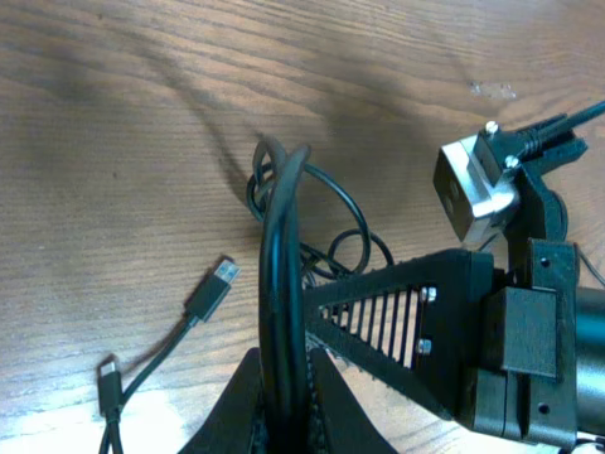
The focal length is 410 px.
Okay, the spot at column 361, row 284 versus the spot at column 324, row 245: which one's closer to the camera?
spot at column 361, row 284

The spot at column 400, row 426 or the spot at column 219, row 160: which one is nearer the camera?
spot at column 219, row 160

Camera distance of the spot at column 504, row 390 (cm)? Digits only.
12.8

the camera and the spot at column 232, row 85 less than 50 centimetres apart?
yes

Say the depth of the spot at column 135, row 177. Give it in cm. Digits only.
24.1

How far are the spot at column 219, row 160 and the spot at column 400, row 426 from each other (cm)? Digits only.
24.6

